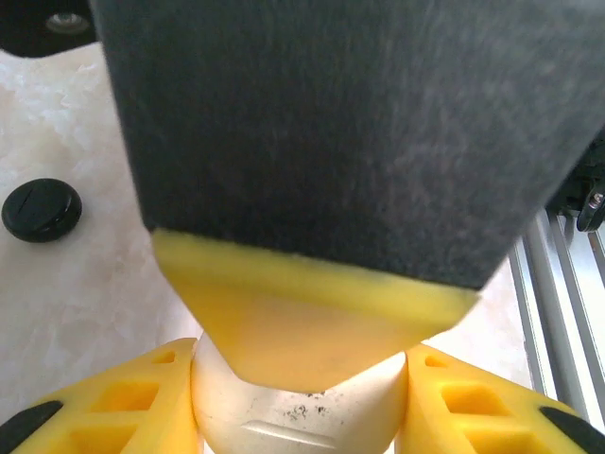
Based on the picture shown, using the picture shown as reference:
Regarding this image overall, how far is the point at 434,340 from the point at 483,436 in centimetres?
20.6

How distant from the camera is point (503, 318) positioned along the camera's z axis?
25.9 centimetres

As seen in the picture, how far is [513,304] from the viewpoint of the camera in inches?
10.42

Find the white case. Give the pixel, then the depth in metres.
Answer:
(294, 420), 0.073 metres

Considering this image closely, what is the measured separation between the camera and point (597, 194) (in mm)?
304

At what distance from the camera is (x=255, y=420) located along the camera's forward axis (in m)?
0.074

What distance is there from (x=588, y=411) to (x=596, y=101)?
0.284 m

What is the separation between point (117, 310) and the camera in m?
0.242

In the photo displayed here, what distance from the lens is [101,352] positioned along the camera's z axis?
0.229m

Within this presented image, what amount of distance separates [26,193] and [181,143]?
284mm

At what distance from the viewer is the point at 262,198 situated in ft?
0.117

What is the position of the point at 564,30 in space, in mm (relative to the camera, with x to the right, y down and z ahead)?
(22, -17, 31)

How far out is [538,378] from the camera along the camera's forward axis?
24.0cm

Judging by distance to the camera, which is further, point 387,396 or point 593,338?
point 593,338

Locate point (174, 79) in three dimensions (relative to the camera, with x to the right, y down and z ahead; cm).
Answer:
(-1.1, -1.4, 3.4)

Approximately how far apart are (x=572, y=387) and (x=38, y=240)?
0.369m

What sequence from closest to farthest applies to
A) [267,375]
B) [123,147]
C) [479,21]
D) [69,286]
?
1. [479,21]
2. [267,375]
3. [69,286]
4. [123,147]

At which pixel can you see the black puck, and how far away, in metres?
(41, 211), 0.252 metres

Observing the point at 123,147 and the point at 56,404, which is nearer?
the point at 56,404
